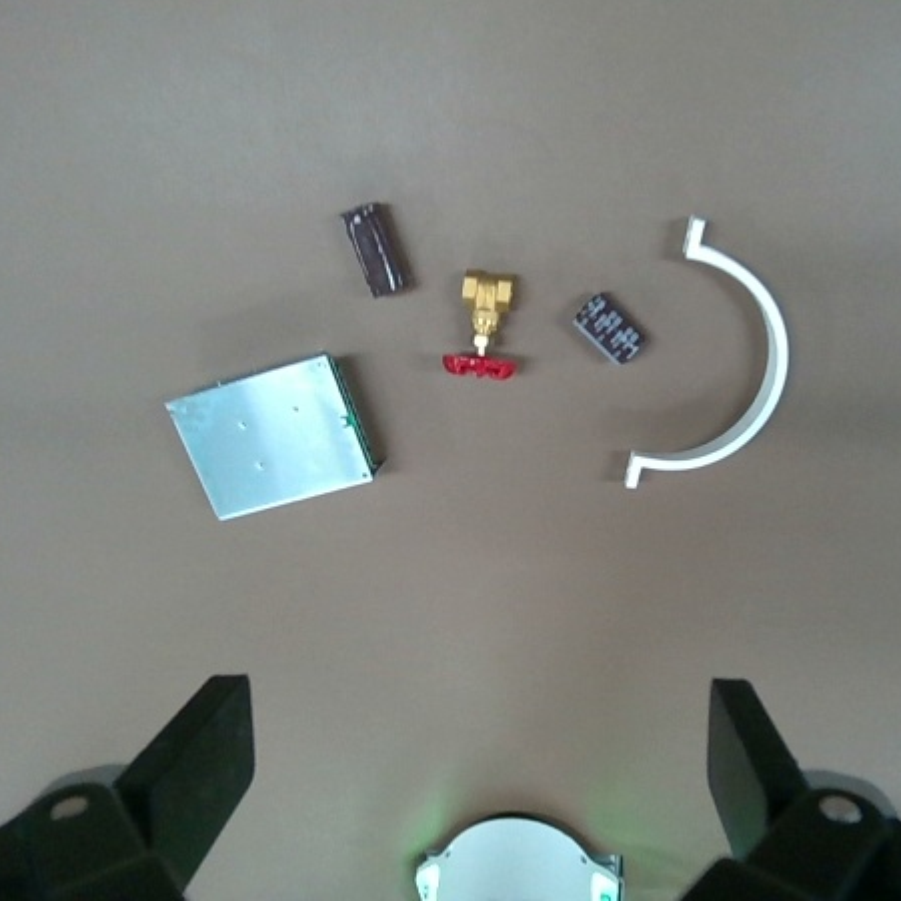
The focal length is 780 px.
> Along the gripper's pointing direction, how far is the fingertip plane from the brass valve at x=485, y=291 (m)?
About 0.388 m along the axis.
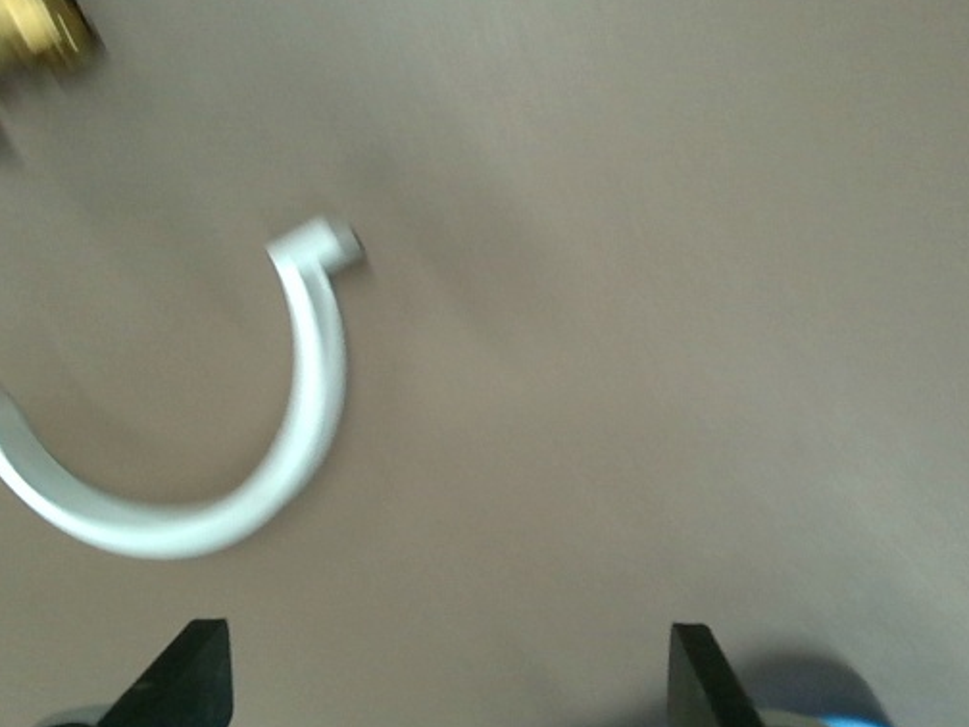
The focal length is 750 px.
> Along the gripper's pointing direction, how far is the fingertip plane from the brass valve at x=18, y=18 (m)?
About 0.125 m along the axis.
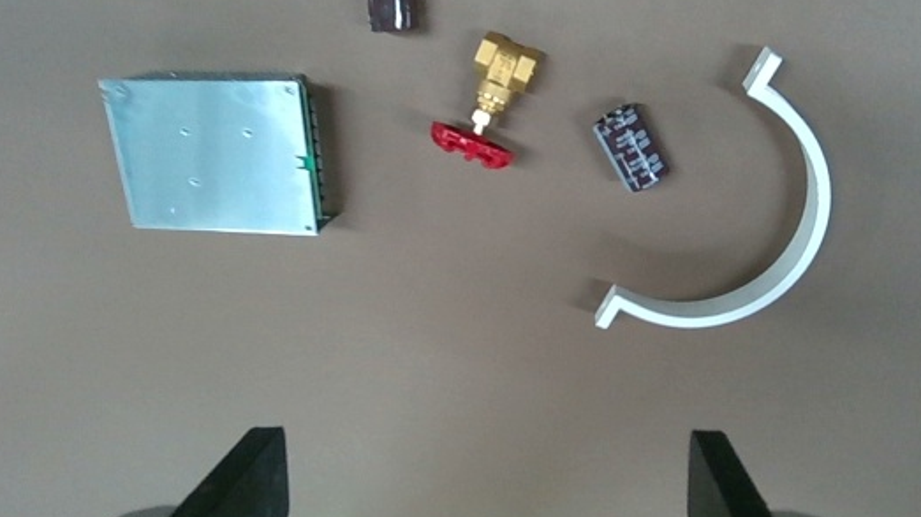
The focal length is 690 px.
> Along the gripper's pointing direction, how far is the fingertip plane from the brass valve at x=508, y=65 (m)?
About 0.242 m along the axis.
